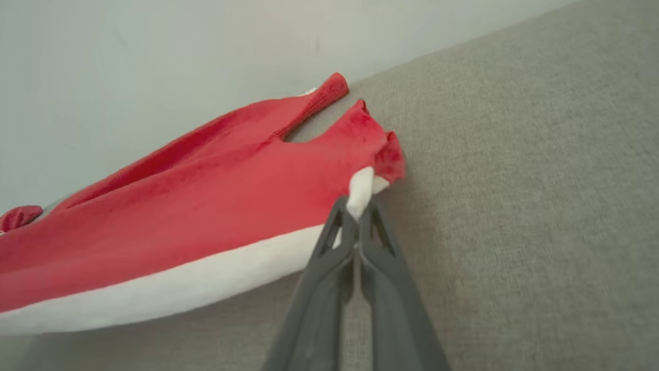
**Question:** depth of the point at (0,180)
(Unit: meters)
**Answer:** Roughly 0.851 meters.

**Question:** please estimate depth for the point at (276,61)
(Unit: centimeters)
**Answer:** Roughly 50.5 centimeters.

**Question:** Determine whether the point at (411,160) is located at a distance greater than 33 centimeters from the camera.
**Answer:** No.

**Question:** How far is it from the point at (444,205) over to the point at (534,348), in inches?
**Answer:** Roughly 3.1 inches.

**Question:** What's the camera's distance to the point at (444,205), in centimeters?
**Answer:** Roughly 16.9 centimeters.

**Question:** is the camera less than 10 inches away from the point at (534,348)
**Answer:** Yes.

